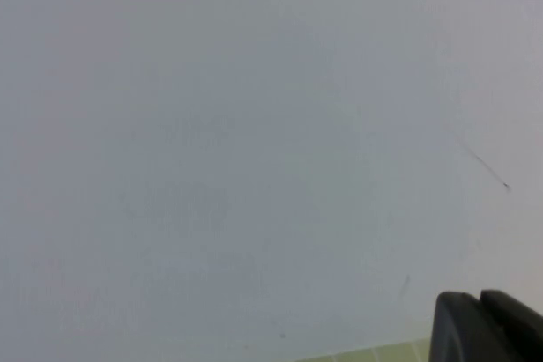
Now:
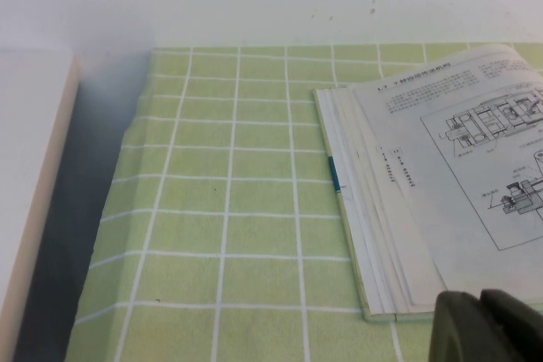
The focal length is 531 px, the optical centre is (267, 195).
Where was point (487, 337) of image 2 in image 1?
on the gripper
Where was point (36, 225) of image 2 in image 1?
out of view
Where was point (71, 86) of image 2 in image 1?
out of view
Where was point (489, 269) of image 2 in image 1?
out of view
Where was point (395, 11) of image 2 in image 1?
[301, 339]
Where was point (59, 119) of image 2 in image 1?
out of view
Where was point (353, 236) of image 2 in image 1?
out of view
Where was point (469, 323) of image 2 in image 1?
on the gripper
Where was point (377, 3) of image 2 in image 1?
[284, 337]
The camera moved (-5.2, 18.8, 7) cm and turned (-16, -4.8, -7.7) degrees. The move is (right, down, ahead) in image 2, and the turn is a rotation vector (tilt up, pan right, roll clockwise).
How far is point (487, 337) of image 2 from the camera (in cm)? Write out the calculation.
Same point in image 1: it moves with the camera, so can't triangulate
Estimated depth ~ 8.9 cm
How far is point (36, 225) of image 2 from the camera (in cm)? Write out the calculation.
Same point in image 1: out of view, so can't triangulate
Estimated depth ~ 36.5 cm
